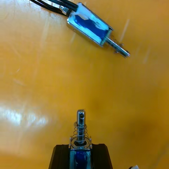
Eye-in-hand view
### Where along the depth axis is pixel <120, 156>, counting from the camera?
0.153m.

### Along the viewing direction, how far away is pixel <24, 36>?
0.107m.

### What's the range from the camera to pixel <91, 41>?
0.111m.

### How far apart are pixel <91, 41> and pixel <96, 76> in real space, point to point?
0.029m.

